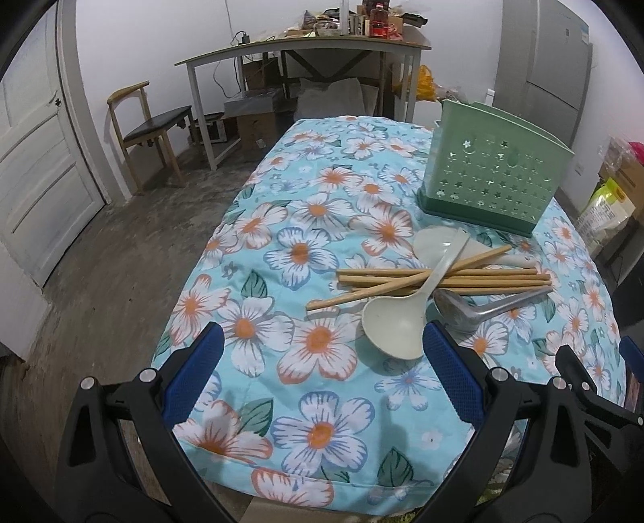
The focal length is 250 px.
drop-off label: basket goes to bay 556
How far away does the wooden chopsticks near <483, 282> sit from the point where this was shot? In m, please. Digits only.
0.20
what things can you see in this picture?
there's a green basket, some wooden sticks, a white spoon, a metal utensil, a floral cloth, a chair, a desk and a door.
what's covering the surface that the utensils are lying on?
they're lying on a light blue cloth with a big floral print.
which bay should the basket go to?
bay 556
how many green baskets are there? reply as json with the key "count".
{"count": 1}
